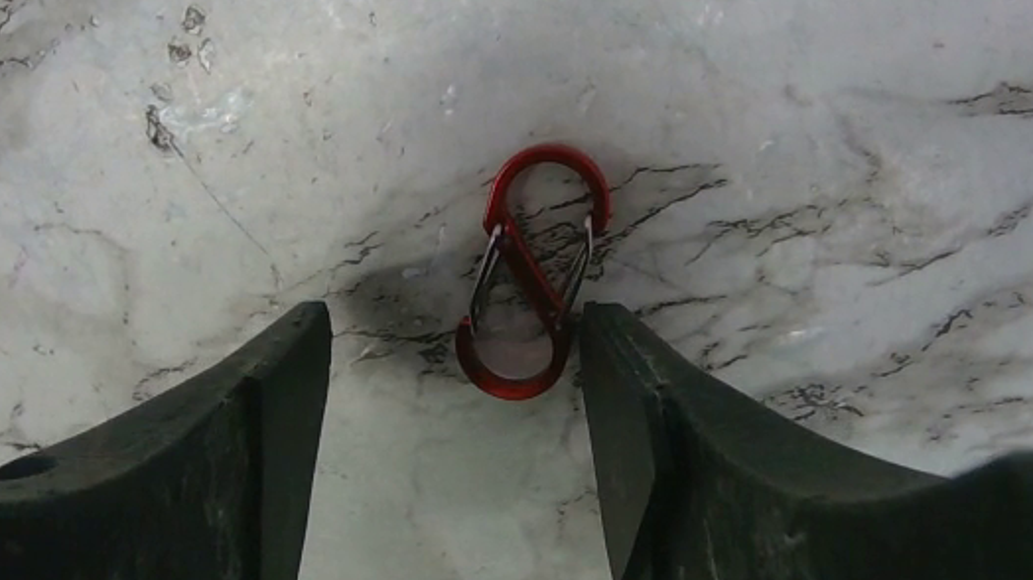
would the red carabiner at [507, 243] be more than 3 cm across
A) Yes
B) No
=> B)
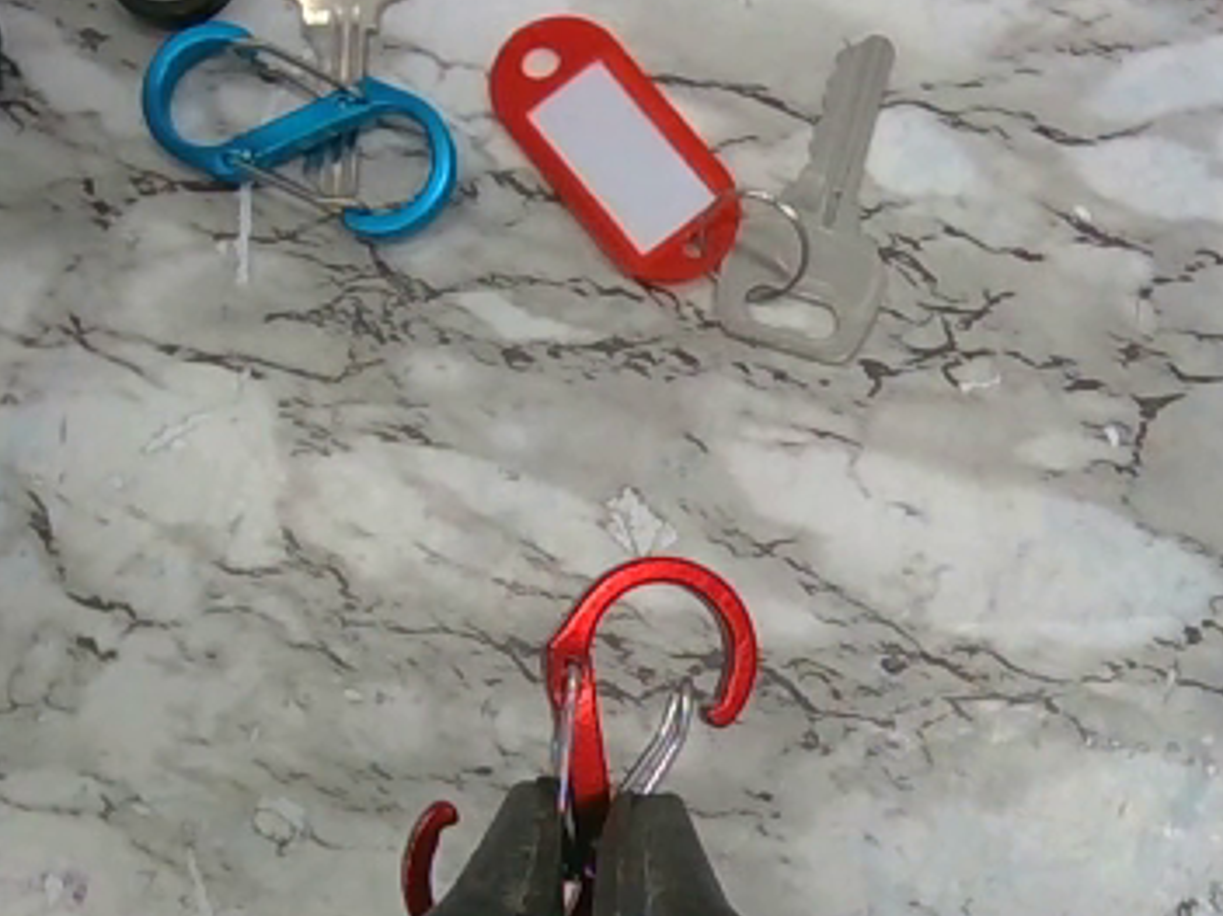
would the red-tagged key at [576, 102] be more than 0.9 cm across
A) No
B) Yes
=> B)
